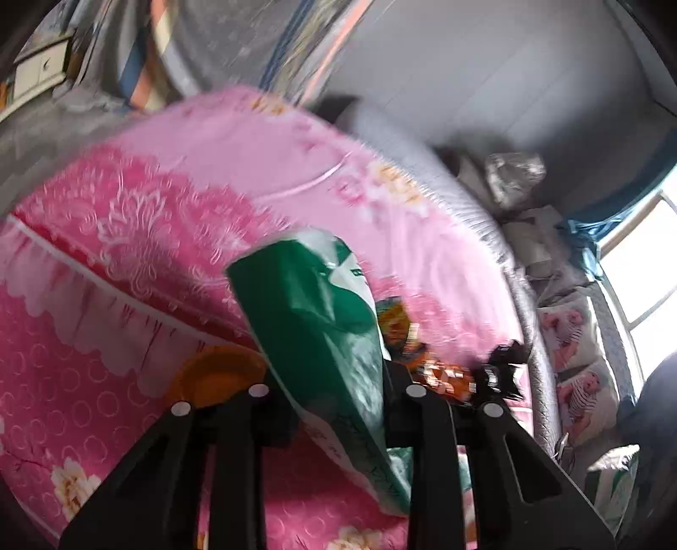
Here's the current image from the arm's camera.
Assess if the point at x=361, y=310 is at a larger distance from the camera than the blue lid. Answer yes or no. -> I can't answer that: there isn't a blue lid in the photo.
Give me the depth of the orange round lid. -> 0.125 m
